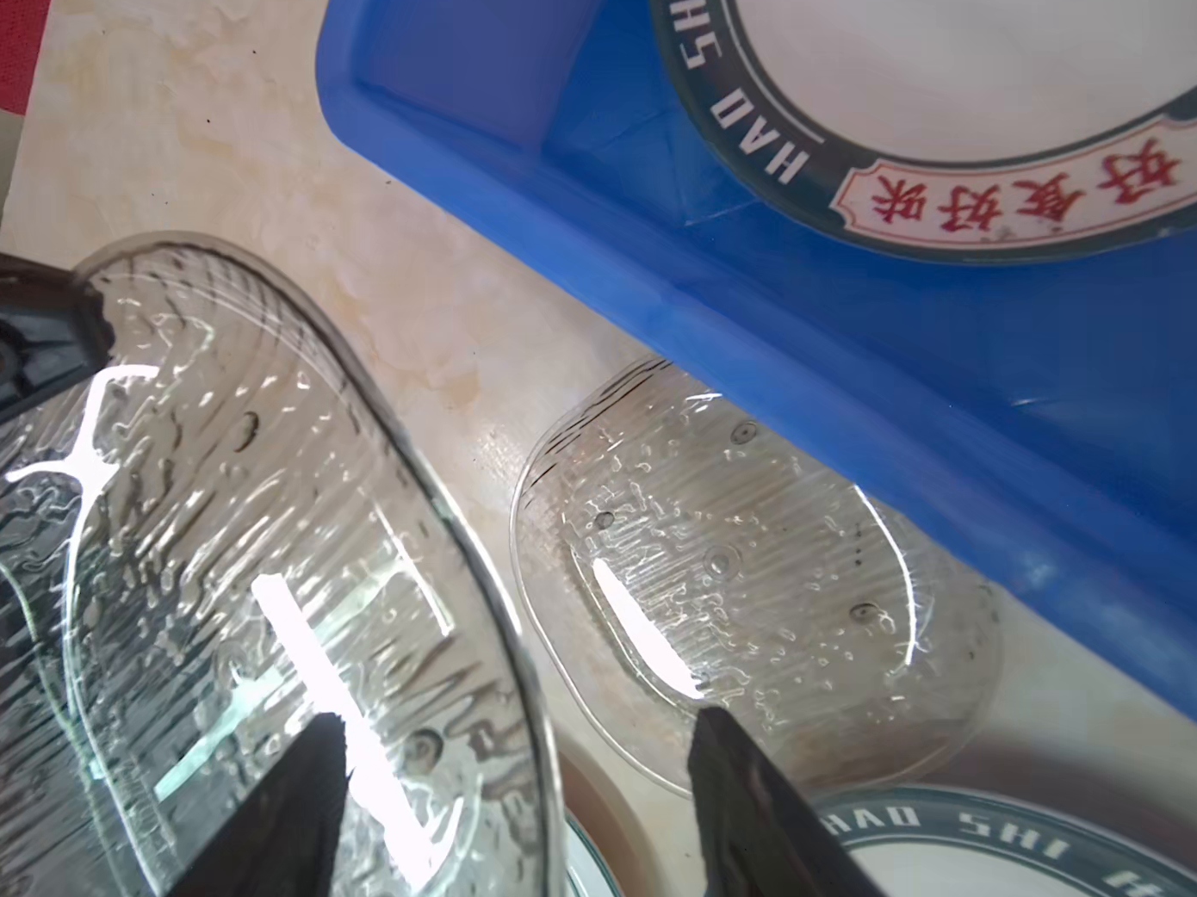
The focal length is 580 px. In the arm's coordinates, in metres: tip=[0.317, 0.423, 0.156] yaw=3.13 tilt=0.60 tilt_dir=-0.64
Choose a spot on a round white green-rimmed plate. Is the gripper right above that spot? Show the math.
Round white green-rimmed plate: at (1004, 875)
Where the gripper would land: (690, 511)
Gap right in the image ≈ 0.099 m
Gap up in the image ≈ -0.094 m
Image right, in the arm's axes = (cos(yaw), sin(yaw)) = (cos(3.13), sin(3.13)) = (-1.000, 0.012)
Image up, in the arm's axes = (-sin(yaw), cos(yaw)) = (-0.012, -1.000)
Move = gap right · image right + gap up · image up = 0.099 · (-1.000, 0.012) + (-0.094) · (-0.012, -1.000) = (-0.098, 0.095) m
Goal = tip + move = (0.317, 0.423) + (-0.098, 0.095) = (0.219, 0.518) m
Distance to move = √((-0.098)² + 0.095²) = 0.136 m
Lined up (within 0.02 m)? 0.136 ≥ 0.02, so no
